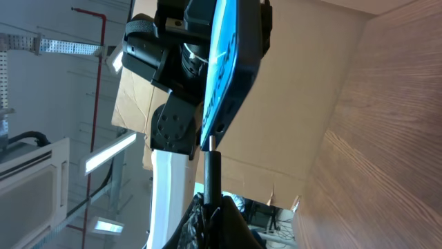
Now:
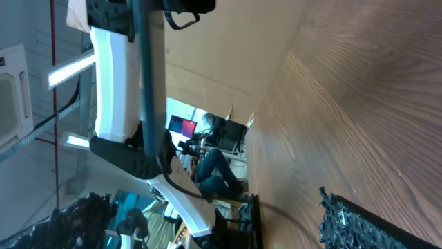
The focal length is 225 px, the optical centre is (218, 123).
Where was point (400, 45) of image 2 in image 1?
out of view
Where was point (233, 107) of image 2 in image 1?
[274, 191]
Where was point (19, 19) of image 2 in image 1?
[69, 115]
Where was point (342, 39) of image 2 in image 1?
[397, 121]
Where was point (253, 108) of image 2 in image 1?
[296, 190]
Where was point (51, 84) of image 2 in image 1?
[87, 170]
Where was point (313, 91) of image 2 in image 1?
[376, 179]
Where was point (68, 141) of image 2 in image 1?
[97, 227]
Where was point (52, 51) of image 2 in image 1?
[91, 139]
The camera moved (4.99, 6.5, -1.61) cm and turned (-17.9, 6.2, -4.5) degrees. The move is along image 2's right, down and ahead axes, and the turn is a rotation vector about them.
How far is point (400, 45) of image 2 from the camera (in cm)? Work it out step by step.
Same point in image 1: out of view, so can't triangulate
Depth: about 33.9 cm
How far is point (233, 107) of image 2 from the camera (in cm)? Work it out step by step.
Same point in image 1: (274, 191)
Lens distortion: small
Without the rotation = (274, 191) rotated by (17.9, -6.2, 4.5) degrees = (244, 121)
Disparity in y = 121 - 107 = 14 px
Pixels from centre = 121 - 123 = -2 px
Depth = (focal length * move down - pixels from centre * move ahead) / disparity = (225 * 6.5 - (-2) * (-1.61)) / 14 = (1462.5 - 3.22) / 14 = 1459.28 / 14 = 104.2 cm
